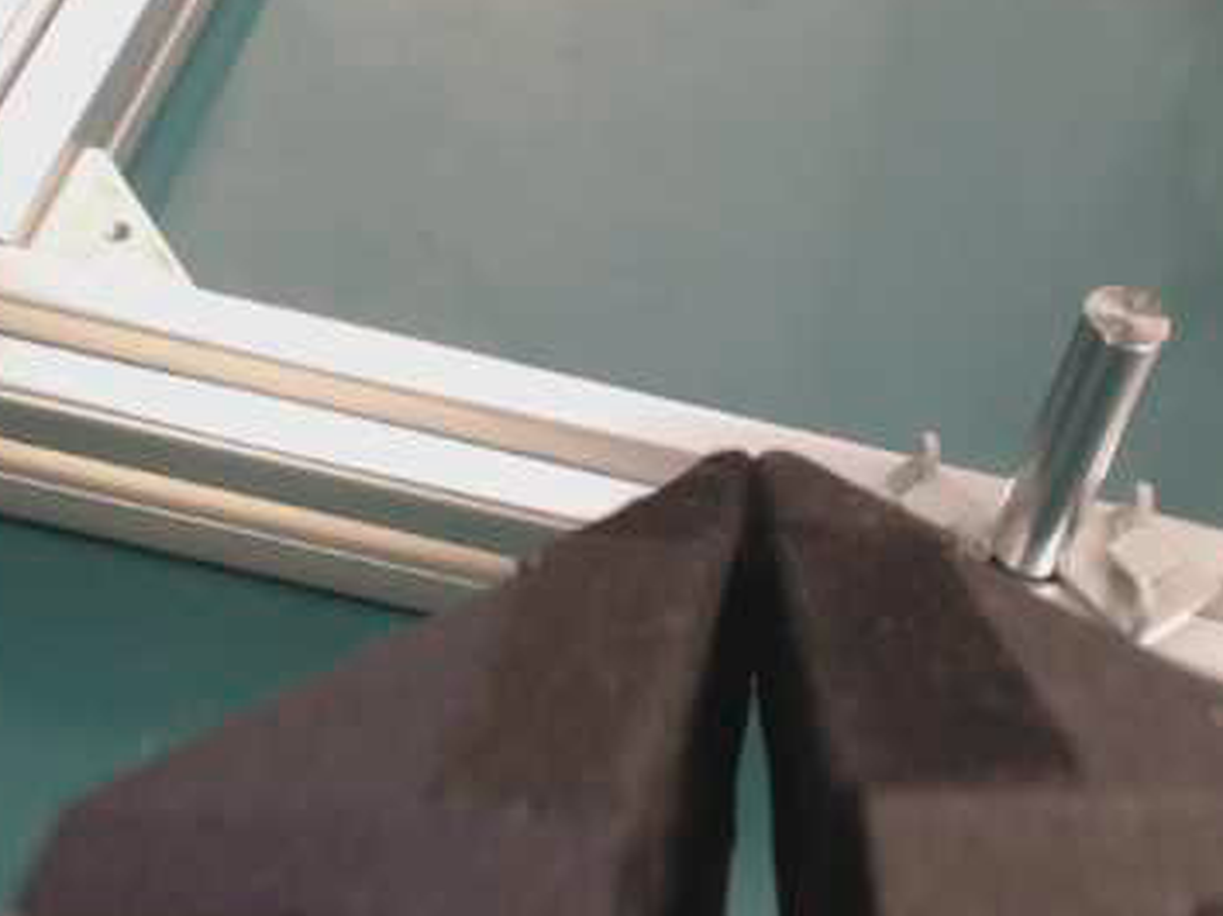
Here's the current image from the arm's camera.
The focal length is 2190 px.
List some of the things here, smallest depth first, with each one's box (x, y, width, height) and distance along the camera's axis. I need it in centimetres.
- silver metal rod: [992, 286, 179, 293], 30.4 cm
- metal clip: [1061, 486, 162, 161], 32.9 cm
- metal clip: [882, 430, 107, 128], 34.3 cm

